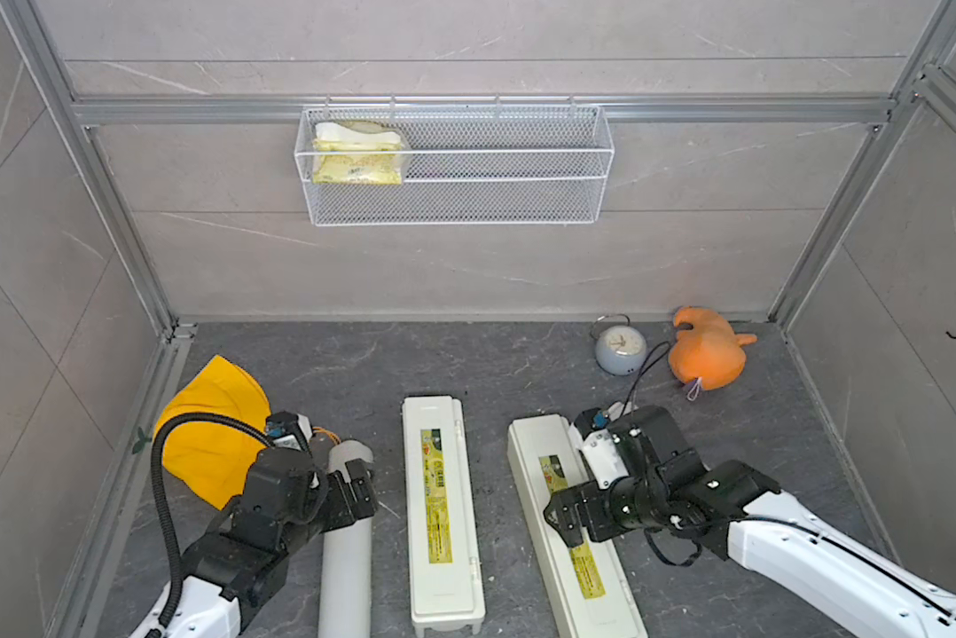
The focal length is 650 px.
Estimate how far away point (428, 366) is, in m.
1.160
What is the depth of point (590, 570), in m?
0.825
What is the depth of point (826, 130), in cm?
98.7
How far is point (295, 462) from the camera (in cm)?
62.8
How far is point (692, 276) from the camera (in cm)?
119.7
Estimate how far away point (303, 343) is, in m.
1.205
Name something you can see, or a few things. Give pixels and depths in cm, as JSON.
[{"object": "yellow wipes packet", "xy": [347, 152], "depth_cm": 88.9}, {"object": "white wire mesh basket", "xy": [564, 172], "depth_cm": 89.6}]
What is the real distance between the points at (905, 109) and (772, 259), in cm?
31.0
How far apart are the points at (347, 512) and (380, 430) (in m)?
0.350
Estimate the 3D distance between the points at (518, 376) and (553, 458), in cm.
24.3
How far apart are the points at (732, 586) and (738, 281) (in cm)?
56.8
